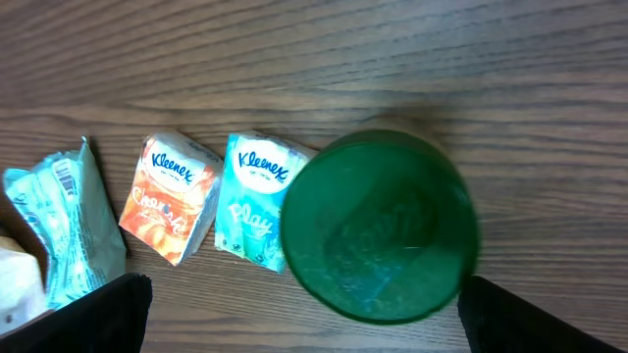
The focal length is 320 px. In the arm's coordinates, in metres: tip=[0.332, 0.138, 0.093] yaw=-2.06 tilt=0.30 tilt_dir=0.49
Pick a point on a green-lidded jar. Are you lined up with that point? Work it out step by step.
Green-lidded jar: at (380, 231)
Where the gripper would land: (323, 262)
Error right in the picture: about 0.019 m
Error up in the picture: about 0.013 m
Picture right, in the arm's axes = (cos(yaw), sin(yaw)) = (cos(-2.06), sin(-2.06)) = (-0.470, -0.883)
Picture up, in the arm's axes = (-sin(yaw), cos(yaw)) = (0.883, -0.470)
Move = error right * picture right + error up * picture up = 0.019 * (-0.470, -0.883) + 0.013 * (0.883, -0.470) = (0.003, -0.023) m
New position = tip + move = (0.332, 0.138) + (0.003, -0.023) = (0.335, 0.115) m
Length of the move = sqrt(0.003^2 + (-0.023)^2) = 0.023 m
Lined up (within 0.02 m)? 0.023 >= 0.02, so no
